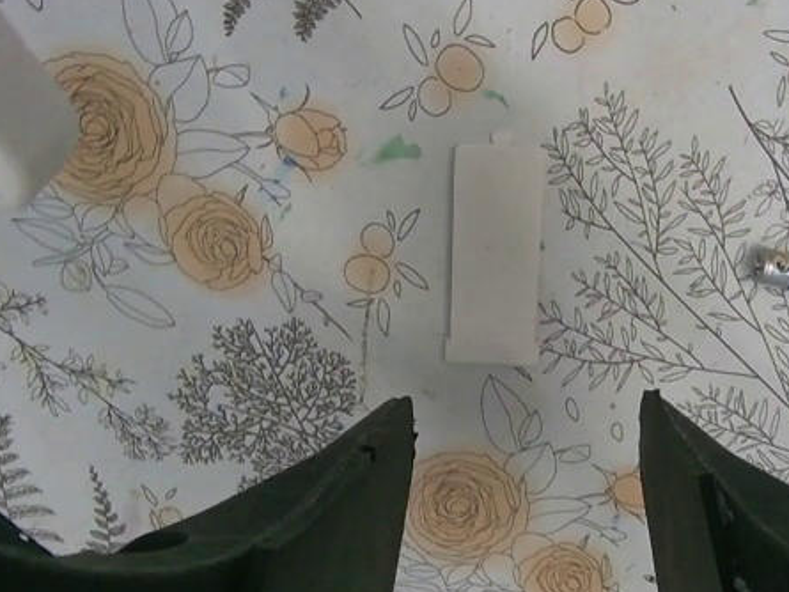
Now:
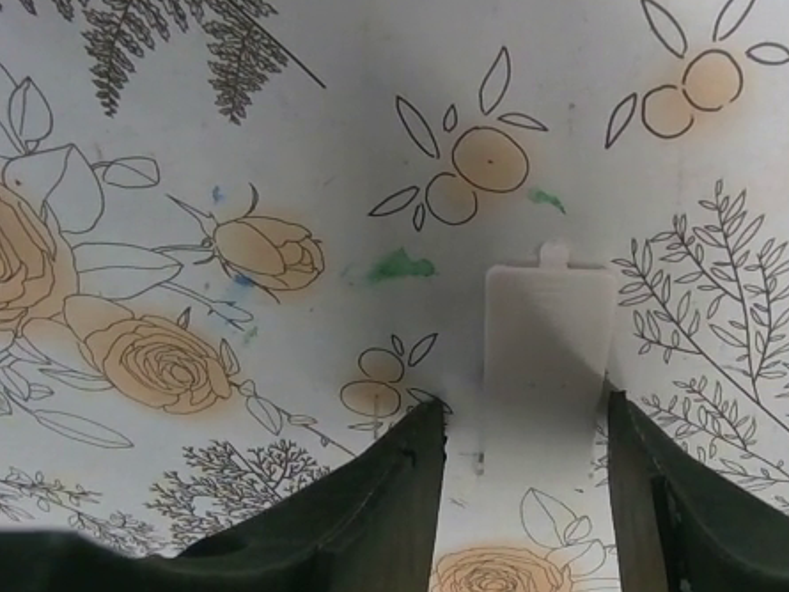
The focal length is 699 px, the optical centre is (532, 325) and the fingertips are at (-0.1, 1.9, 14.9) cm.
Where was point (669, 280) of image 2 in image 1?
[581, 163]
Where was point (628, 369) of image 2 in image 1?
[559, 244]
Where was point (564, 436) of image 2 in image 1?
[515, 315]
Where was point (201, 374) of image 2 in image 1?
[242, 249]
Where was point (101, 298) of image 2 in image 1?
[187, 177]
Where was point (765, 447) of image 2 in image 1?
[674, 328]
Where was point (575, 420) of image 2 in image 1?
[523, 297]
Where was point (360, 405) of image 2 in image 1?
[358, 280]
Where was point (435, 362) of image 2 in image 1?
[416, 237]
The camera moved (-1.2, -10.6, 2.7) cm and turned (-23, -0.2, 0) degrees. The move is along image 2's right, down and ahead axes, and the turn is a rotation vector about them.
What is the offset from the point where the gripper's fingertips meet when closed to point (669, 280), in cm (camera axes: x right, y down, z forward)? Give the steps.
In image 1: (581, 163)
Lens distortion: small
With the camera's turn undone = (581, 163) rotated by (23, 0.2, 0) degrees = (594, -184)
Disparity in y = -184 − 280 = -464 px
Pixels from centre = -184 − 325 = -509 px
Depth = (focal length × move down − pixels from centre × move ahead) / disparity = (699 × (-10.6) − (-509) × 2.7) / (-464) = (-7409.4 − (-1374.3)) / (-464) = -6035.1 / (-464) = 13.0 cm
Right of the camera = (x − centre x) × depth / focal length = (669 − 532) × 13.0 / 699 = 2.5 cm
Down from the camera = (y − centre y) × depth / focal length = (280 − 325) × 13.0 / 699 = -0.8 cm
From the fingertips = (right, down, depth) − fingertips = (2.5, -0.8, 13.0) − (-0.1, 1.9, 14.9) = (2.6, -2.7, -1.9) cm
Between the fingers? no
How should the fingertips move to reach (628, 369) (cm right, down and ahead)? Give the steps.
In image 1: (559, 244)
Lens distortion: small
With the camera's turn undone = (559, 244) rotated by (23, 0.2, 0) degrees = (566, -72)
Disparity in y = -72 − 369 = -441 px
Pixels from centre = -72 − 325 = -397 px
Depth = (focal length × move down − pixels from centre × move ahead) / disparity = (699 × (-10.6) − (-397) × 2.7) / (-441) = (-7409.4 − (-1071.9)) / (-441) = -6337.5 / (-441) = 14.4 cm
Right of the camera = (x − centre x) × depth / focal length = (628 − 532) × 14.4 / 699 = 2.0 cm
Down from the camera = (y − centre y) × depth / focal length = (369 − 325) × 14.4 / 699 = 0.9 cm
From the fingertips = (right, down, depth) − fingertips = (2.0, 0.9, 14.4) − (-0.1, 1.9, 14.9) = (2.1, -1.0, -0.5) cm
Between the fingers? maybe
